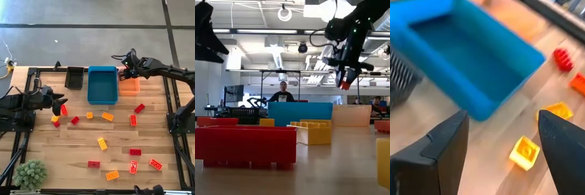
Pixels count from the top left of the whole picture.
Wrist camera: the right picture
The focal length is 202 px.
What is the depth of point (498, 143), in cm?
31.1
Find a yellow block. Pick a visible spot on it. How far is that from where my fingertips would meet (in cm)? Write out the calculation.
Where the fingertips would meet: at (507, 120), depth ~ 11.0 cm
Yellow block: at (525, 153), depth ~ 28.9 cm
Forward = object depth - fingertip depth = 28.9 - 11.0 = 17.9 cm
Right of the fingertips ~ 4.2 cm
Down from the fingertips ~ 8.0 cm
Distance = sqrt(forward**2 + right**2 + down**2) = sqrt(17.9**2 + 4.2**2 + 8.0**2) = 20.1 cm
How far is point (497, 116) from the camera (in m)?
0.34
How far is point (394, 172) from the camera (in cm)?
3.8
